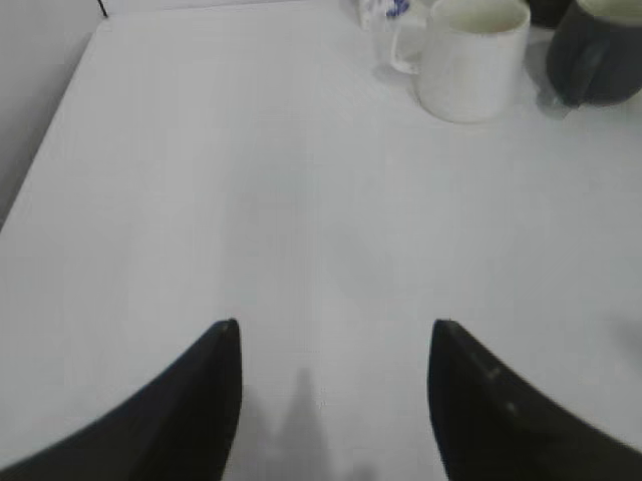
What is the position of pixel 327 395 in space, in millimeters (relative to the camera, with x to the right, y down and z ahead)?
(4, 103, 296)

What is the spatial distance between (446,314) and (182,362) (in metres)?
0.26

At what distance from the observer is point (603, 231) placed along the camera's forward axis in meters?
0.36

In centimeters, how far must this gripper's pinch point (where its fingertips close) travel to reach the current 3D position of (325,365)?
19.6

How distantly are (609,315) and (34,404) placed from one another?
36.3cm

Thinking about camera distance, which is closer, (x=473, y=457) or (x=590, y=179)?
(x=473, y=457)

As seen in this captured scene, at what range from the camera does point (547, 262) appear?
34.8cm

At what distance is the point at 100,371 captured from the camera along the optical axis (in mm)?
315

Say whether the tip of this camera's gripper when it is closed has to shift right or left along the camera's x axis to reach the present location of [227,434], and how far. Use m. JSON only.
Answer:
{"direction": "left", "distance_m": 0.022}

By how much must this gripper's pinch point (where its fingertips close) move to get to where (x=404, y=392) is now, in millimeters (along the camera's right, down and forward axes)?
(47, 68, 174)

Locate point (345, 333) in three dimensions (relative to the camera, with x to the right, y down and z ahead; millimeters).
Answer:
(16, 71, 322)

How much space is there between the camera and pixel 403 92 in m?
0.49

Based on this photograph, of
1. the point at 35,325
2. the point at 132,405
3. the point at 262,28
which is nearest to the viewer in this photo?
the point at 132,405

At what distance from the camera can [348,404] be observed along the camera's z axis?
0.958ft

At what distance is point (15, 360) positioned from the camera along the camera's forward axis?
323mm

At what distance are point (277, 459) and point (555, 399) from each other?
16.2 centimetres

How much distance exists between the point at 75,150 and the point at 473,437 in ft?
1.50

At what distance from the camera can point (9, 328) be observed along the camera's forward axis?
33.9 cm

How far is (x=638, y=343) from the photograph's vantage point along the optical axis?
305 millimetres

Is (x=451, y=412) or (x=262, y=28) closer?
(x=451, y=412)

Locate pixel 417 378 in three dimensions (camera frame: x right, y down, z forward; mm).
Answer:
(59, 93, 300)

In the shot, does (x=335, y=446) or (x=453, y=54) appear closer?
(x=335, y=446)

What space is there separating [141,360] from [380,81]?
344 mm

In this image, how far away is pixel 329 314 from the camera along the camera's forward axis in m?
0.33

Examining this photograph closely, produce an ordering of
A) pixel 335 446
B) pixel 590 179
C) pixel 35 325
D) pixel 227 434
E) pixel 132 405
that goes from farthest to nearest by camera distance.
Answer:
pixel 590 179 > pixel 35 325 > pixel 335 446 > pixel 227 434 > pixel 132 405

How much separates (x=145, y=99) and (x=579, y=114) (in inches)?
16.31

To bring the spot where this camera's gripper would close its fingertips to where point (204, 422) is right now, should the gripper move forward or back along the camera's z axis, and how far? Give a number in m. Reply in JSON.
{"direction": "back", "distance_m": 0.029}
